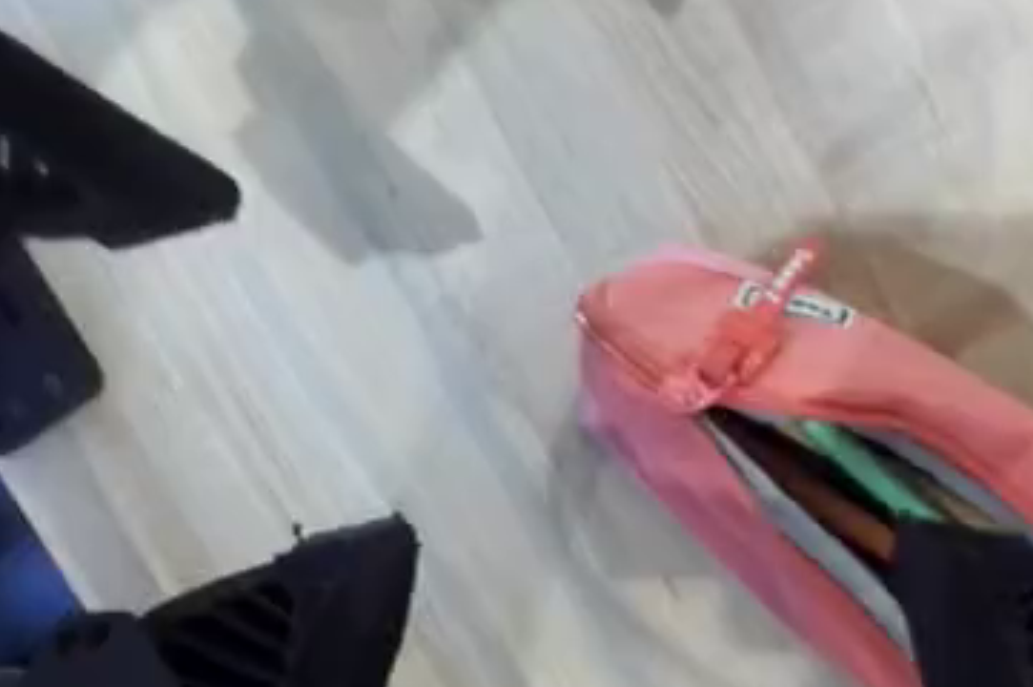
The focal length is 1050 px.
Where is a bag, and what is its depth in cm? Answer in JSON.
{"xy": [802, 430], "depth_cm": 29.6}
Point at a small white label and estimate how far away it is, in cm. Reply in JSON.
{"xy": [811, 304], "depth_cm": 31.7}
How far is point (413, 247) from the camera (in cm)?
39.3
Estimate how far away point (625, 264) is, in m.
0.379
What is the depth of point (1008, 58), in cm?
34.0
